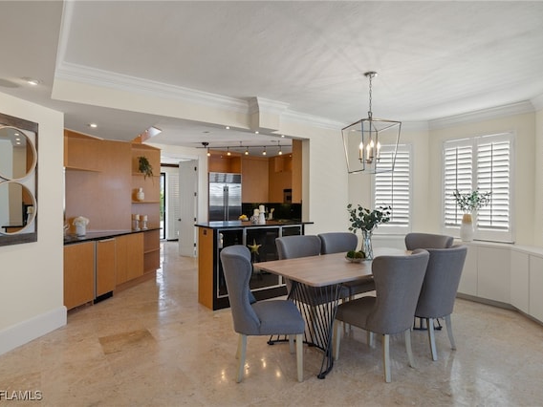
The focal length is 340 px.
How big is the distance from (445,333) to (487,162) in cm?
252

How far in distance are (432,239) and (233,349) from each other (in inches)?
99.6

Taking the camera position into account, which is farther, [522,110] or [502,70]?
[522,110]

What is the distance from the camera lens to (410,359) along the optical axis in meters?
2.81

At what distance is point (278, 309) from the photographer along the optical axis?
9.22ft

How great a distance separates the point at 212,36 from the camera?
8.86 feet

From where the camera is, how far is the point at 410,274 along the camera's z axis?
100 inches

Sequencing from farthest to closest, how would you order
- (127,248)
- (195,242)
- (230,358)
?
(195,242), (127,248), (230,358)

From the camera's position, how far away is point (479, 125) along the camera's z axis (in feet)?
15.8

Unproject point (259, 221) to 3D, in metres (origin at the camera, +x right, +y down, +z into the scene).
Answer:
(-0.17, 0.26, 5.00)

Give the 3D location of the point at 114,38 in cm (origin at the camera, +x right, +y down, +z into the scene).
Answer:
(-122, -128, 273)

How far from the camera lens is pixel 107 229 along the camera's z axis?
5.51 metres

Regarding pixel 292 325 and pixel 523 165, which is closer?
pixel 292 325

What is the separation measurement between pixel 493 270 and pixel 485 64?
8.70ft

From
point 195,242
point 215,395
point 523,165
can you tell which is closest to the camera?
point 215,395

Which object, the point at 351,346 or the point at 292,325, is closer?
the point at 292,325

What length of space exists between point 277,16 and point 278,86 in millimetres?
1432

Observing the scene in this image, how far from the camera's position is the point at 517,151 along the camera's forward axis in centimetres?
440

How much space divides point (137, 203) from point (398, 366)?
4893 millimetres

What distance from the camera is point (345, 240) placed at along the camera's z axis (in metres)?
4.18

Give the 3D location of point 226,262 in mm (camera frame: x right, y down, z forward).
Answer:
(-332, 433, 2551)

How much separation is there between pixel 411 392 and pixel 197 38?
3.11m

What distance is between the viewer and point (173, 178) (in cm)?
1077
